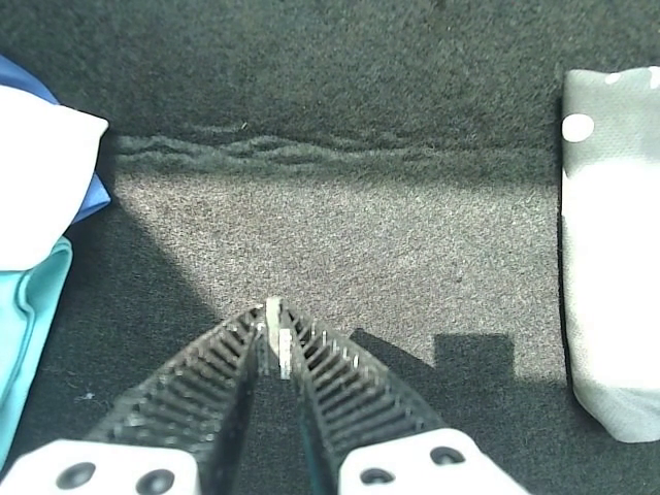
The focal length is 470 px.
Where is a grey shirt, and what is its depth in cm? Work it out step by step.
Location: (614, 268)
Edges: (610, 73), (610, 434)
Apparent size = 434 - 73 = 361 px
Actual size ≈ 16.3 cm
Depth = focal length * actual size / apparent size = 470 * 16.3 / 361 = 21.2 cm
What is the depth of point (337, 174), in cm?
19.3
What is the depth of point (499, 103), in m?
0.186
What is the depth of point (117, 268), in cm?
20.2
